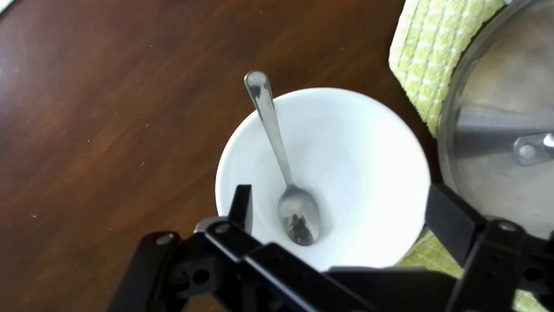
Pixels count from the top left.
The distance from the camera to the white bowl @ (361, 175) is eight inches.
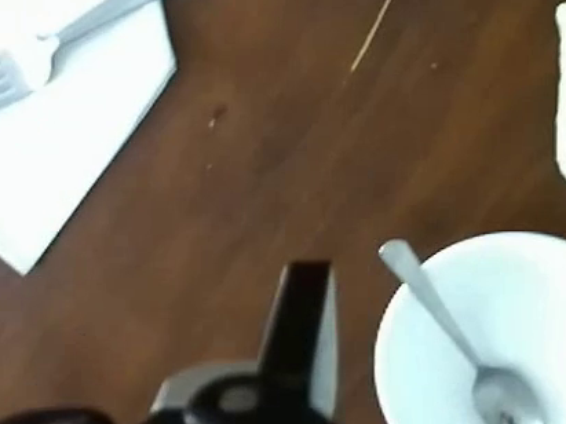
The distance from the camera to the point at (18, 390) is twenty-three inches.
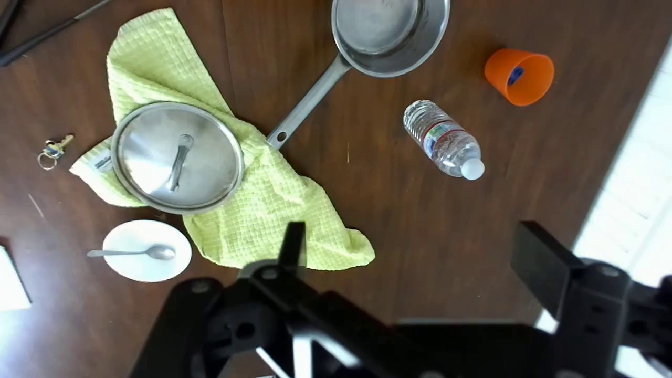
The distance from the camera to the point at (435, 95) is twenty-six inches.
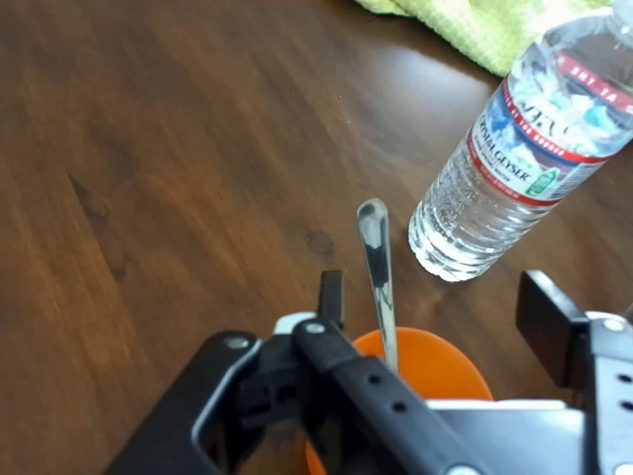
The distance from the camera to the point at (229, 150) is fourteen inches.
